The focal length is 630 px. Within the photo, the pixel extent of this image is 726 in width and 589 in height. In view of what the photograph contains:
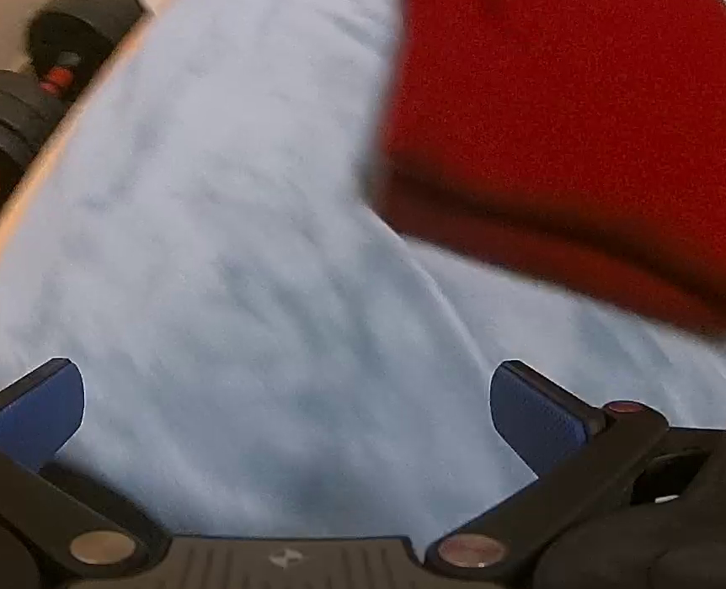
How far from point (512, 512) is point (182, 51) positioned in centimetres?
39.0

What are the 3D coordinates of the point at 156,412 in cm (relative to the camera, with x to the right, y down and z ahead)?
(-9.1, 5.5, 26.7)

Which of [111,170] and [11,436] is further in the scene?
[111,170]

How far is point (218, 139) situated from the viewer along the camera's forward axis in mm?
350

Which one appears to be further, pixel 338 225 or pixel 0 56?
pixel 0 56

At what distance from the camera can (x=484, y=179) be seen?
300mm

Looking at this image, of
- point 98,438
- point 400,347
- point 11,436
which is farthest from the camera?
point 400,347

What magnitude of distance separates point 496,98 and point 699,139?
13.3cm

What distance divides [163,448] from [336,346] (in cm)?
9.4

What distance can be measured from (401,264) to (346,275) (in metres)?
0.030

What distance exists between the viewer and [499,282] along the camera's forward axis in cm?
33.2

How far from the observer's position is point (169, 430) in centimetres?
26.4

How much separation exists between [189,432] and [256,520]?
0.049 metres

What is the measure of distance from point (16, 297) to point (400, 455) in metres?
0.204

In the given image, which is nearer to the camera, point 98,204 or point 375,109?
point 98,204

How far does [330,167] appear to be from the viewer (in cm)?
35.1

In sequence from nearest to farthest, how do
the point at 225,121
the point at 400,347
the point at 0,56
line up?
the point at 400,347, the point at 225,121, the point at 0,56

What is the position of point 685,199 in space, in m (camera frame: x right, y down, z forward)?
(0.179, -0.046, 0.310)

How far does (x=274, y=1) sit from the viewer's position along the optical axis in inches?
16.63

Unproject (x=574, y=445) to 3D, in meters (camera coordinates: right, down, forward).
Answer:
(0.038, 0.027, 0.105)

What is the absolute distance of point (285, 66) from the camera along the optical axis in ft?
1.273

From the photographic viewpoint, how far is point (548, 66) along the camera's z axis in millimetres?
336

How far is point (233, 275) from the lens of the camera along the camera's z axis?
1.005 feet
